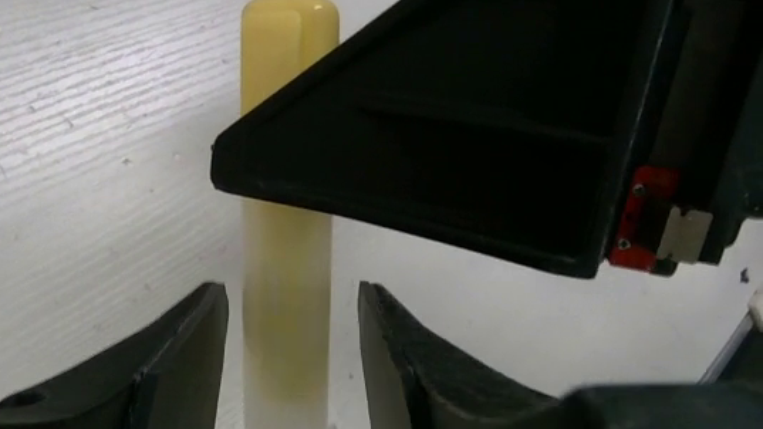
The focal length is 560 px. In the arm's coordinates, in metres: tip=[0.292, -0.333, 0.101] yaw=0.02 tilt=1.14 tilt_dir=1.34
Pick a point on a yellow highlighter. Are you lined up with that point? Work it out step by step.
Yellow highlighter: at (290, 31)
Spot straight below the gripper: (290, 292)
Error right in the picture: about -0.019 m
Error up in the picture: about 0.050 m
Picture right, in the arm's axes = (cos(yaw), sin(yaw)) = (cos(0.02), sin(0.02)) = (1.000, 0.020)
Picture up, in the arm's axes = (-sin(yaw), cos(yaw)) = (-0.020, 1.000)
Move = error right * picture right + error up * picture up = -0.019 * (1.000, 0.020) + 0.050 * (-0.020, 1.000) = (-0.020, 0.050) m
Target = tip + move = (0.292, -0.333) + (-0.020, 0.050) = (0.272, -0.283) m
Length of the move = sqrt((-0.020)^2 + 0.050^2) = 0.054 m
Lined up (within 0.02 m)? 0.054 >= 0.02, so no
